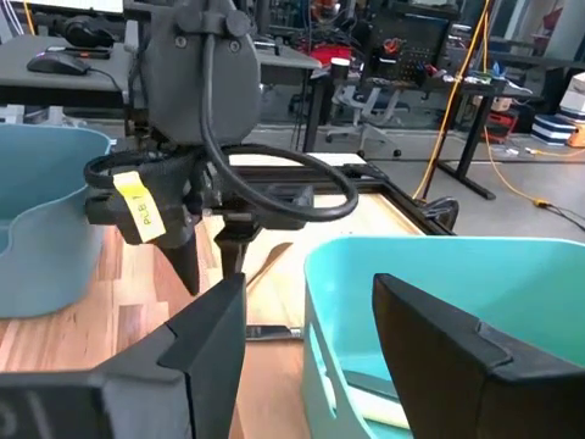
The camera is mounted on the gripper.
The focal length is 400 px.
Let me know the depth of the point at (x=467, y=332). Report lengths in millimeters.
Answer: The z-distance from the camera to the point at (x=467, y=332) is 71 millimeters.
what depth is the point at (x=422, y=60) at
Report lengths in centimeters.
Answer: From where the picture was taken, the point at (x=422, y=60) is about 224 centimeters away.
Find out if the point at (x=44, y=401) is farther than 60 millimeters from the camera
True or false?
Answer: False.
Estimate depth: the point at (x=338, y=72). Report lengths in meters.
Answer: The distance between the lens and the point at (x=338, y=72) is 2.27 meters.
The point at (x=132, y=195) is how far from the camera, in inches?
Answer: Looking through the camera, the point at (x=132, y=195) is about 9 inches away.
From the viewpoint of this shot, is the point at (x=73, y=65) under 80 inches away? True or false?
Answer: True.
